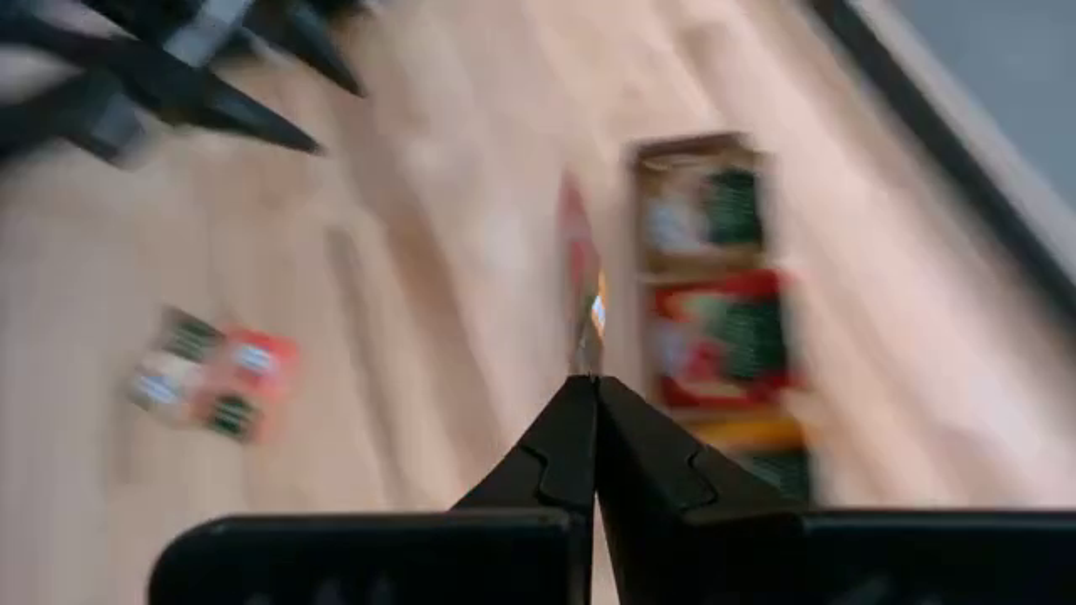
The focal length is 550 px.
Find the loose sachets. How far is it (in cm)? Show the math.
Position in the image: (212, 373)
Edge pixels: (199, 426), (225, 329)
Size in the image = sqrt((225 - 199)**2 + (426 - 329)**2) = 100 px
Physical size ~ 7.5 cm
Depth = focal length * physical size / size in the image = 550 * 7.5 / 100 = 41.2 cm
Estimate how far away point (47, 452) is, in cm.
43.1
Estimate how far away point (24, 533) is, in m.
0.412
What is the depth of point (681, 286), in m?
0.314
